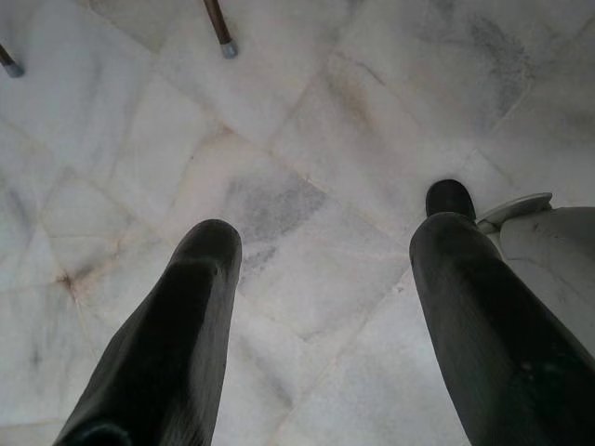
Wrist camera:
Q: what depth is the spot at (400,333) at
A: 620 mm
Q: How much distance separates the camera from the pale tiled floor seen at (307,122)?
A: 617 mm
Q: From this vantage point, how far off is the spot at (310,198)?
A: 630 mm
Q: So how far is the spot at (187,124) from the pale tiled floor seen at (307,122)?
A: 216 mm
